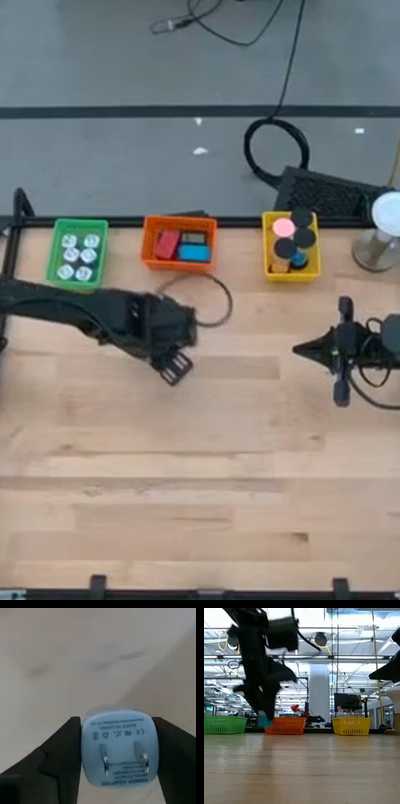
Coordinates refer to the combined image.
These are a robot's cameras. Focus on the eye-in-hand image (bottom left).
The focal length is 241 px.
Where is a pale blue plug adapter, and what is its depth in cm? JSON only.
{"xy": [118, 748], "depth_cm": 9.0}
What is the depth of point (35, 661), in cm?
15.1
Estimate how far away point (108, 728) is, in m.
0.091
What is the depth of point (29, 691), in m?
0.152
